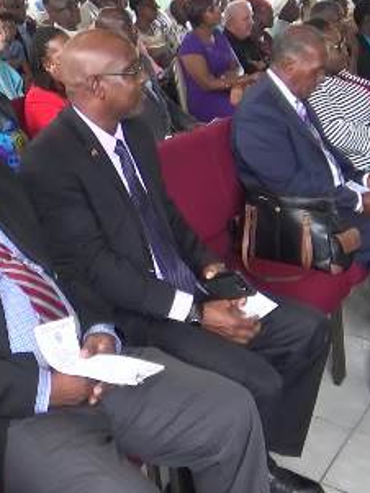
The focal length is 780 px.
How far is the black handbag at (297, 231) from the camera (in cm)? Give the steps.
Edge pixels: (244, 219), (342, 229)
Physical size ~ 32.9 cm
Size in pixels = sqrt((342 - 244)**2 + (229 - 219)**2) = 99 px
Distance = focal length * physical size / size in pixels = 780 * 32.9 / 99 = 259.2 cm
